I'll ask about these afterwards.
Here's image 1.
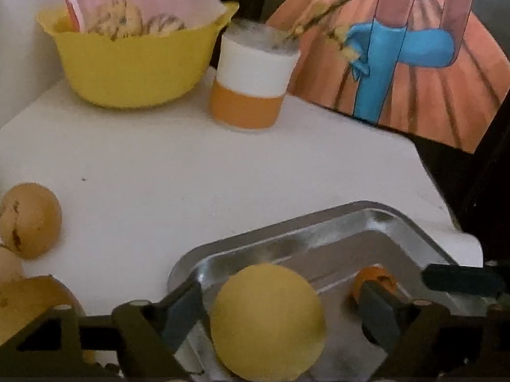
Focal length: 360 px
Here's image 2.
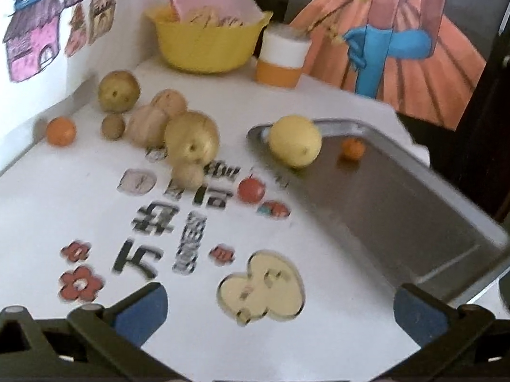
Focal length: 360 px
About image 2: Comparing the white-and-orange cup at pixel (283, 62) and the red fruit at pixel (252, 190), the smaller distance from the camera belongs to the red fruit.
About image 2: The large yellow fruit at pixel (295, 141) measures 54 mm across.
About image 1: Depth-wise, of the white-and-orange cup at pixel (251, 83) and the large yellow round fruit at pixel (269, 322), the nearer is the large yellow round fruit.
